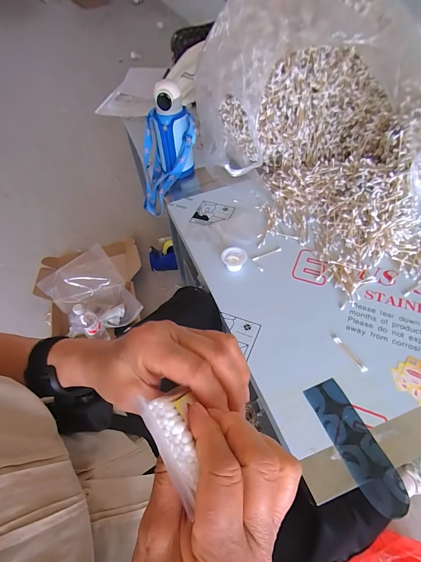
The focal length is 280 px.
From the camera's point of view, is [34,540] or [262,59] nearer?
[34,540]

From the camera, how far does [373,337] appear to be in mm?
500

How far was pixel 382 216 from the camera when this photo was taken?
2.008 ft

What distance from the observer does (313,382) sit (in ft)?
1.472

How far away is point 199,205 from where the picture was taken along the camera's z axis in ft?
2.550

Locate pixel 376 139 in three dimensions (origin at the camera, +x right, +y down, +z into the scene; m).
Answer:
(0.386, -0.314, 0.711)

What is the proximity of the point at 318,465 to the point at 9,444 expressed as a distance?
0.390 meters

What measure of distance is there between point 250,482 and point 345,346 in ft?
1.385

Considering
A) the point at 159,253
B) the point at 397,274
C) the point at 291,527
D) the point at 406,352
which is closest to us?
the point at 291,527

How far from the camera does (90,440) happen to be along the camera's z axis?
27.0cm

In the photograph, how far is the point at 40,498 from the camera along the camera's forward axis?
157 millimetres

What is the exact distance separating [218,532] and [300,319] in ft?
1.486

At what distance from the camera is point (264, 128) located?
76.4cm

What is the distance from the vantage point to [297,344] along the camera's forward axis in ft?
1.633

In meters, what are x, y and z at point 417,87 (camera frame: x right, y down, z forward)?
(0.414, -0.374, 0.631)

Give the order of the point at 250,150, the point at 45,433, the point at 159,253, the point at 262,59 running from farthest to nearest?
1. the point at 159,253
2. the point at 250,150
3. the point at 262,59
4. the point at 45,433

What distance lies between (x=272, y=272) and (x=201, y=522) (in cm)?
52.6

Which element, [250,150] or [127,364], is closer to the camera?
[127,364]

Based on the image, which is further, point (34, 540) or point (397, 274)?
point (397, 274)

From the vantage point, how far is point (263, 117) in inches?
30.23

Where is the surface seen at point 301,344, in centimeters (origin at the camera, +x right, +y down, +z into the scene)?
(16.7, 12.4, 49.6)

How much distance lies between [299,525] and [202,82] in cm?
103.7

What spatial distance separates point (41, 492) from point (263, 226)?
64.1 centimetres
